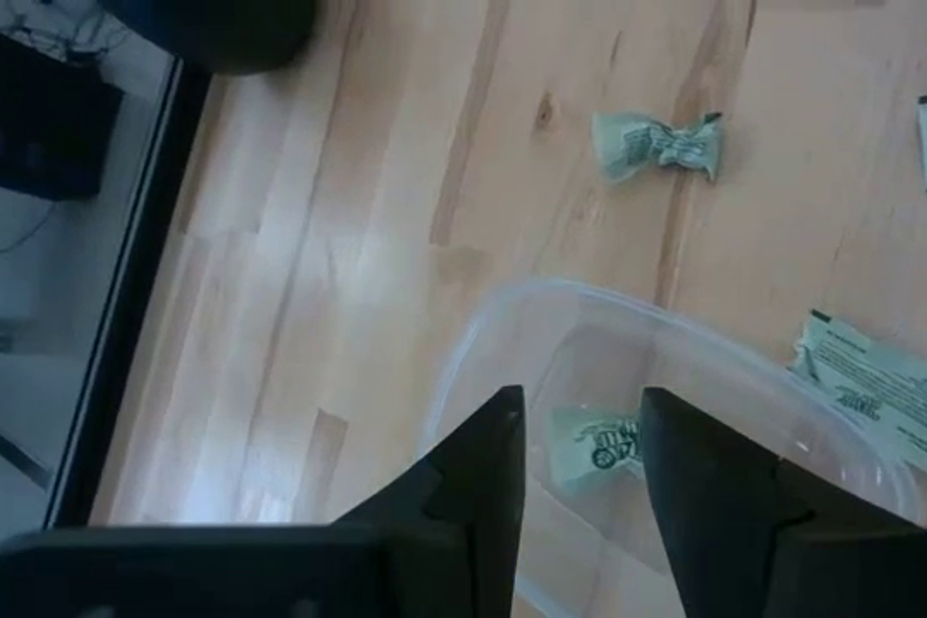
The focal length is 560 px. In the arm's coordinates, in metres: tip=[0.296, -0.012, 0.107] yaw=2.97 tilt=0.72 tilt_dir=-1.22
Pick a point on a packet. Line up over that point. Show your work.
Packet: at (907, 393)
Where the gripper would land: (680, 433)
Error right in the picture ≈ 0.072 m
Error up in the picture ≈ 0.010 m
Picture right, in the arm's axes = (cos(yaw), sin(yaw)) = (cos(2.97), sin(2.97)) = (-0.985, 0.171)
Picture up, in the arm's axes = (-sin(yaw), cos(yaw)) = (-0.171, -0.985)
Move = error right × picture right + error up × picture up = 0.072 × (-0.985, 0.171) + 0.010 × (-0.171, -0.985) = (-0.073, 0.002) m
Target = tip + move = (0.296, -0.012) + (-0.073, 0.002) = (0.223, -0.010) m
Distance to move = √((-0.073)² + 0.002²) = 0.073 m
Lined up before the move (within 0.02 m)? 0.073 ≥ 0.02, so no
